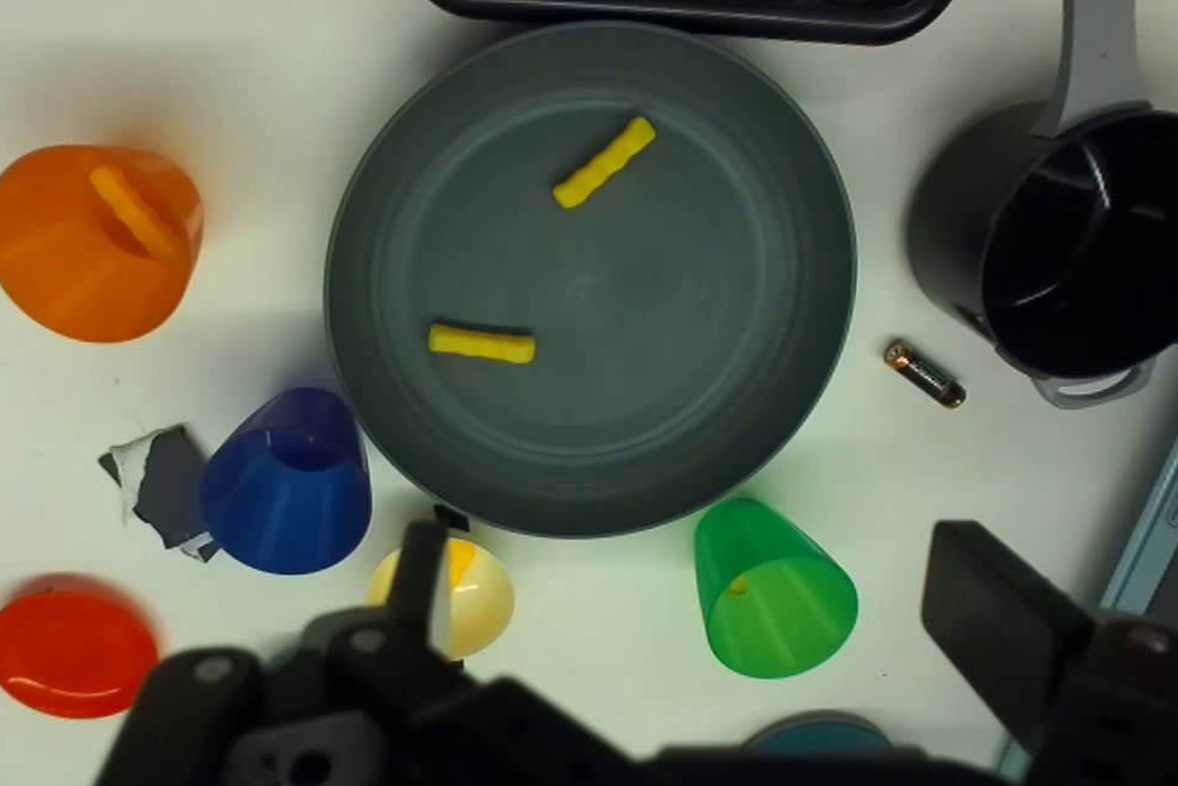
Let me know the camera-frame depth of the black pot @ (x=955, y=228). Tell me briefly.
15.6 inches, roughly.
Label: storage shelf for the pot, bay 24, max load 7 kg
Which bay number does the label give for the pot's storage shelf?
Bay 24
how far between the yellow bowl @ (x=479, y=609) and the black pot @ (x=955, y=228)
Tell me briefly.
~12.2 inches
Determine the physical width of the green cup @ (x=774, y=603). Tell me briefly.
roughly 3.8 inches
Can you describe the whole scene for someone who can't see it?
A white surface seen from above holds a large round grey-green dish with two yellow sticks in it. Around it are orange, blue, green and red plastic items, a small pale yellow bowl, a dark pot and a battery. Dark gripper parts reach in from the bottom edge.
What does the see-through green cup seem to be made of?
Translucent plastic
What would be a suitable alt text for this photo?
A robot gripper hovers over a white table scattered with colourful cups and kitchenware.
